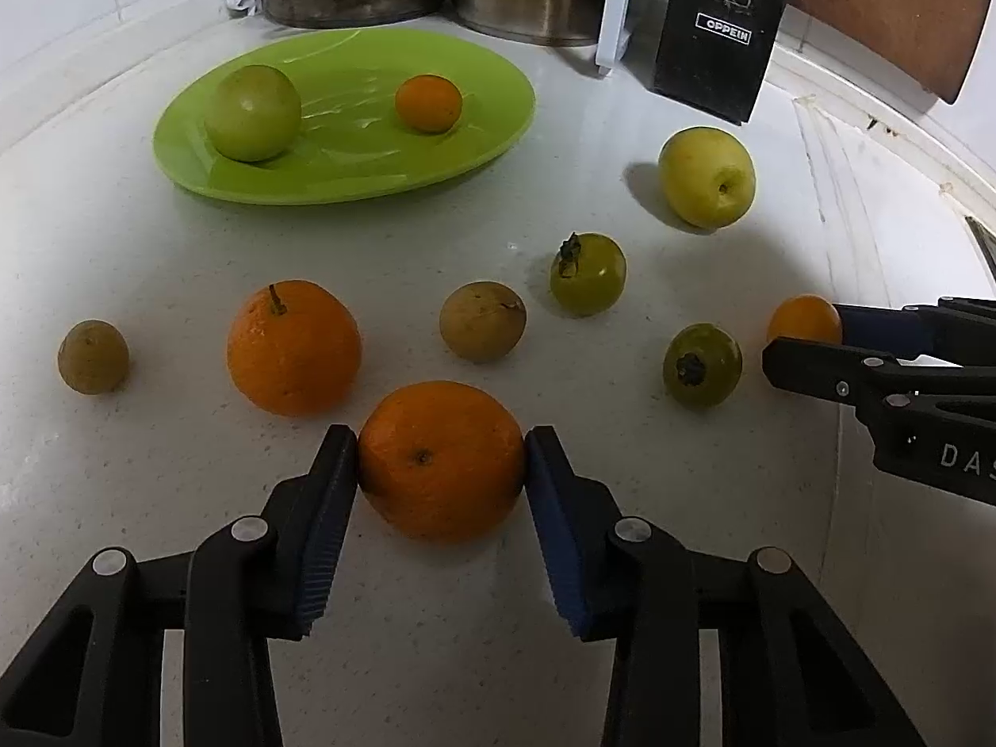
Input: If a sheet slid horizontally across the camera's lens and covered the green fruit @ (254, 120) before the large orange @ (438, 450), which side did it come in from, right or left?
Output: left
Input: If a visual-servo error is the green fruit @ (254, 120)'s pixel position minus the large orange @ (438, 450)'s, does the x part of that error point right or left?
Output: left
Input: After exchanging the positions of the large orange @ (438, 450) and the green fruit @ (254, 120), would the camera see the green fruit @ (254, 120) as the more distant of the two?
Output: no
